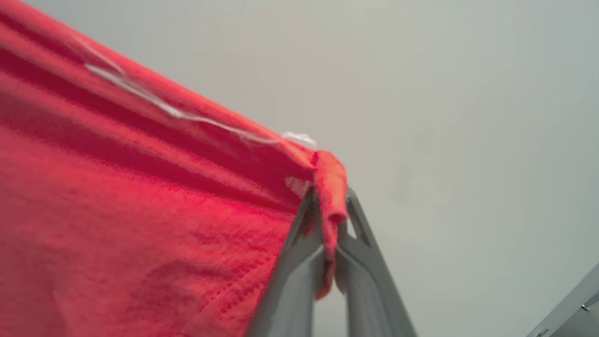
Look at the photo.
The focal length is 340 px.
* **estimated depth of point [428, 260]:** 18.6 inches.
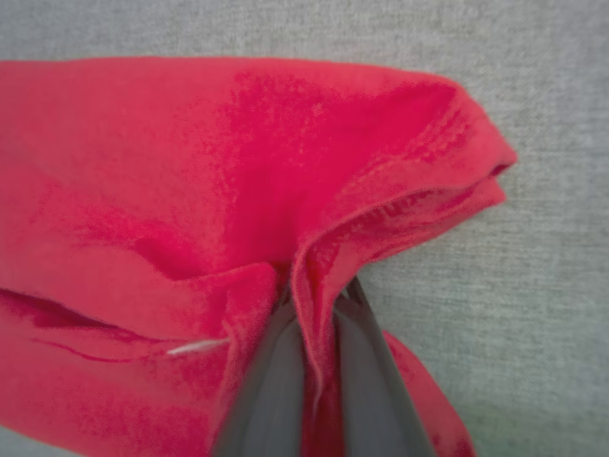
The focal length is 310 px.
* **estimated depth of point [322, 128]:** 3.6 inches.
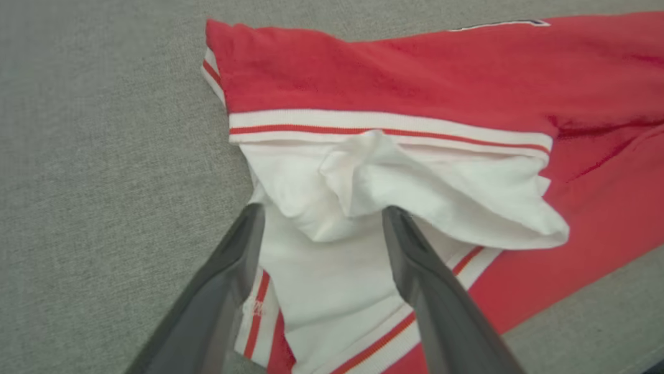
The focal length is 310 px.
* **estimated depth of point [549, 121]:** 6.8 inches.
